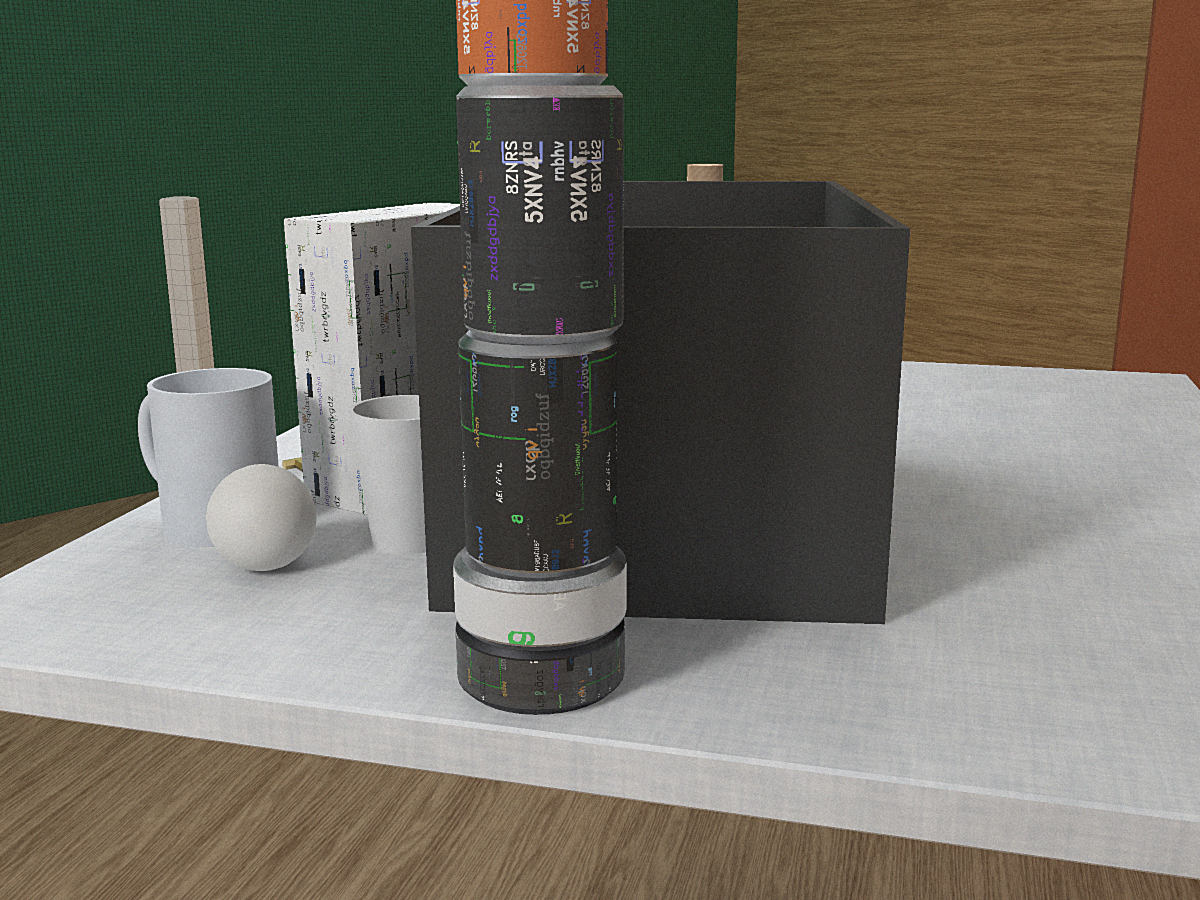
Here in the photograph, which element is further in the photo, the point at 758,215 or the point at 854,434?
the point at 758,215

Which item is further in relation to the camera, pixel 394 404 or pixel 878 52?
pixel 878 52

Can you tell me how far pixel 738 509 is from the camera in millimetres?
678

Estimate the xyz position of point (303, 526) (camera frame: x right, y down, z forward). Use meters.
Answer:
(-0.182, 0.047, 0.754)

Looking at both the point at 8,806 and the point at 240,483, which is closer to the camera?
the point at 240,483

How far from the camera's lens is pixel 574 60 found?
51.7 centimetres

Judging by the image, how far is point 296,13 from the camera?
3522 mm

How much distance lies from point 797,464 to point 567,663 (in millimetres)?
177

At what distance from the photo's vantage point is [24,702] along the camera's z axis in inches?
25.60

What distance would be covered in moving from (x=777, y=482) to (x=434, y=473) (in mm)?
190

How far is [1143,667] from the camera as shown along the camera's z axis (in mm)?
636

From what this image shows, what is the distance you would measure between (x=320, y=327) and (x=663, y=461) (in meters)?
0.307

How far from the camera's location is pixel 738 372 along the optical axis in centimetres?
65.7

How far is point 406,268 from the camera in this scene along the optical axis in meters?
0.869

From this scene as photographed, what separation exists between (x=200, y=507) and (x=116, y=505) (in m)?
2.815

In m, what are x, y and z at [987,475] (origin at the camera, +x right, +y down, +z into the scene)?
(0.303, 0.020, 0.960)

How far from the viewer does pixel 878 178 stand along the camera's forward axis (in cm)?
437.7
